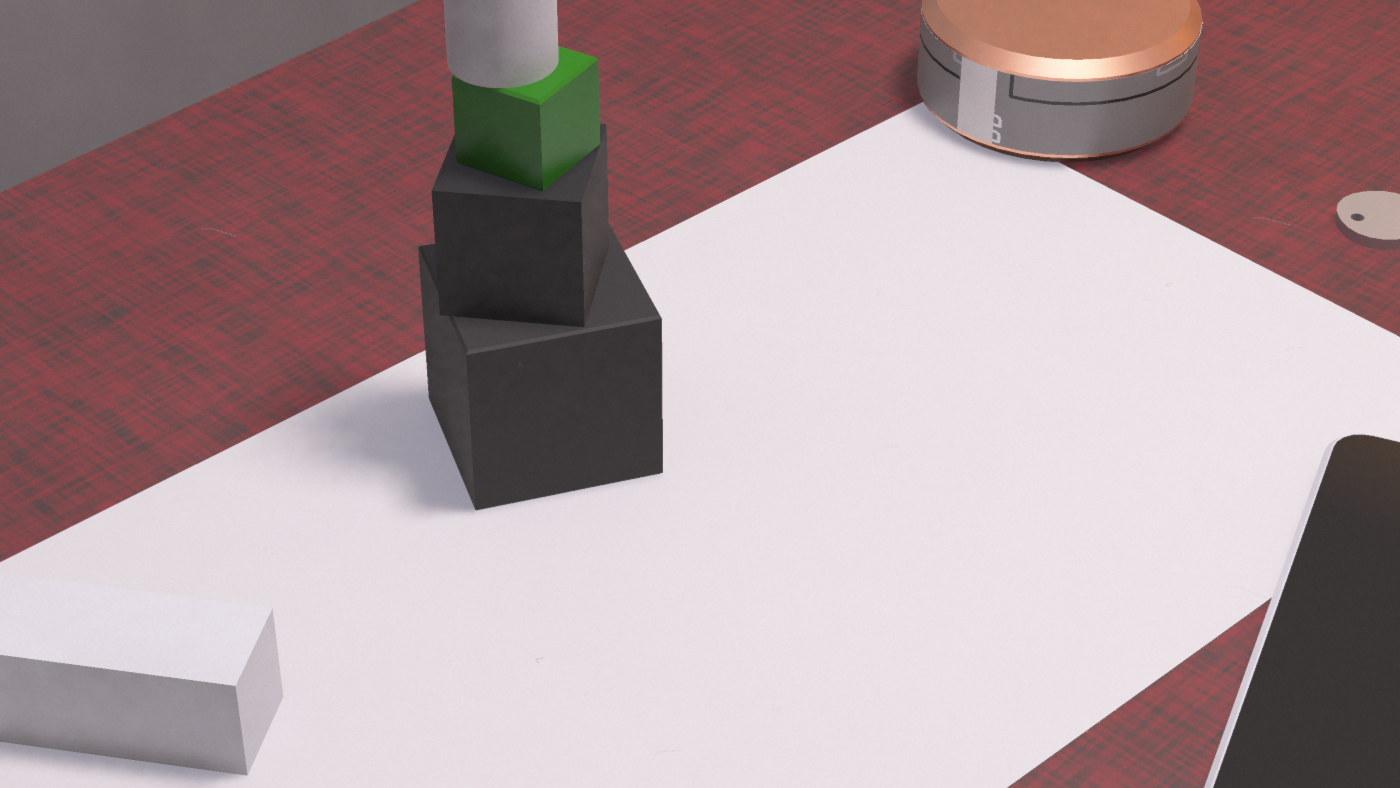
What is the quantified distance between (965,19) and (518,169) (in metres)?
0.22

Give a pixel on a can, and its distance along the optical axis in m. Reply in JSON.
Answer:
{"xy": [1059, 73], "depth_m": 0.787}

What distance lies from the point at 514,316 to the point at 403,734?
0.353ft

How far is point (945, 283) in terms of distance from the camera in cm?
75.6

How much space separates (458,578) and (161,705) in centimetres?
8.9

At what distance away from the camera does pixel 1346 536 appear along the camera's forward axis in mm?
654

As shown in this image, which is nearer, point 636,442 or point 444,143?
point 636,442

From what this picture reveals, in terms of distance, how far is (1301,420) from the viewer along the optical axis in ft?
2.31

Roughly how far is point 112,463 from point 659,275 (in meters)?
0.16

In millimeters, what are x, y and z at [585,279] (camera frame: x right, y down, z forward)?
(-27, -27, 647)

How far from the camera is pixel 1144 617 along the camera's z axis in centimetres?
64.2

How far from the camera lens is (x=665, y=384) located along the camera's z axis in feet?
2.35

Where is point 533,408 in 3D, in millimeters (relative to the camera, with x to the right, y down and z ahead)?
(-41, 4, 660)

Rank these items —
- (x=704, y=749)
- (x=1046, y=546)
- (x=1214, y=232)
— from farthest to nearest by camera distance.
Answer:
(x=1214, y=232) > (x=1046, y=546) > (x=704, y=749)

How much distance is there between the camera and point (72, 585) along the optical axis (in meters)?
0.61

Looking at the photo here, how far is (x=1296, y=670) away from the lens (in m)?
0.61

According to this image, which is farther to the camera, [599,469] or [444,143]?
[444,143]

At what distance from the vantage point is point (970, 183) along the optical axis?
0.80 m
